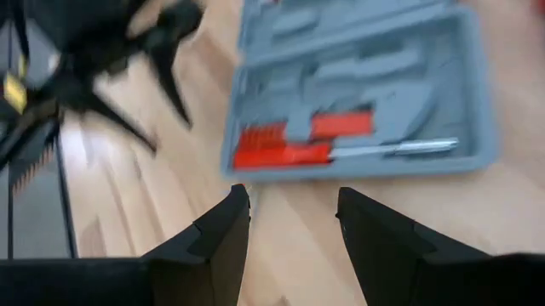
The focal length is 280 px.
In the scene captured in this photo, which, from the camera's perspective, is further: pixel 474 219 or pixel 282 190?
pixel 282 190

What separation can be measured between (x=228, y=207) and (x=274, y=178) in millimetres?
145

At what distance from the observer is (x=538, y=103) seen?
0.575ft

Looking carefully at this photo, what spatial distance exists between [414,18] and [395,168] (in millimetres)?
125

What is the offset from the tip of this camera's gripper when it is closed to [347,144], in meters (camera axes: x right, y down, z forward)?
(0.048, -0.026, 0.106)

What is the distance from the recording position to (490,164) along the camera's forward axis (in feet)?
0.578

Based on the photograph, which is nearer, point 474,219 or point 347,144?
point 474,219

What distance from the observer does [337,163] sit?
213 millimetres

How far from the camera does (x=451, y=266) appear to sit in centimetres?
5.0

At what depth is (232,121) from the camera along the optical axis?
26.6 centimetres

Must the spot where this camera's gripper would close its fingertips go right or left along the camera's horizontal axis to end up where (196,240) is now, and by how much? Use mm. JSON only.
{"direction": "left", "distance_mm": 28}

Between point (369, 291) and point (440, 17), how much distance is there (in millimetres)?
216

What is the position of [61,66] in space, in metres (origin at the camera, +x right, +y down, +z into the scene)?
(-0.164, -0.069, 0.215)

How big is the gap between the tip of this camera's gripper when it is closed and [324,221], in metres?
0.118

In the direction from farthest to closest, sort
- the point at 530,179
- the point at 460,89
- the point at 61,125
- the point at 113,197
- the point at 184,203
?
the point at 61,125, the point at 113,197, the point at 184,203, the point at 460,89, the point at 530,179

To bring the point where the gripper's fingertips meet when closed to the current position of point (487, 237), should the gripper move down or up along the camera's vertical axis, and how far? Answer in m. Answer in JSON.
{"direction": "down", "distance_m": 0.033}

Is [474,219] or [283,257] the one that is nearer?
[474,219]

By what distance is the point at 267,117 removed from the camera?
255 mm

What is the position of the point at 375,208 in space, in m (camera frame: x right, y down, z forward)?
(0.032, 0.017, 0.085)

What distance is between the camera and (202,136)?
31.2 cm

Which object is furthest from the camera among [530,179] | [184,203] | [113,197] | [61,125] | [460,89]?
[61,125]

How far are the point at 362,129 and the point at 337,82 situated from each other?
0.054m

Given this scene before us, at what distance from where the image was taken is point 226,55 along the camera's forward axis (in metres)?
0.334

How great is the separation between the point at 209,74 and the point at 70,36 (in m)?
0.155

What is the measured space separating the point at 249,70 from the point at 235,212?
0.220 metres

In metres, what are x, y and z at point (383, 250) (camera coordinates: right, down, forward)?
(0.030, 0.026, 0.073)

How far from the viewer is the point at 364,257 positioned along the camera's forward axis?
84 mm
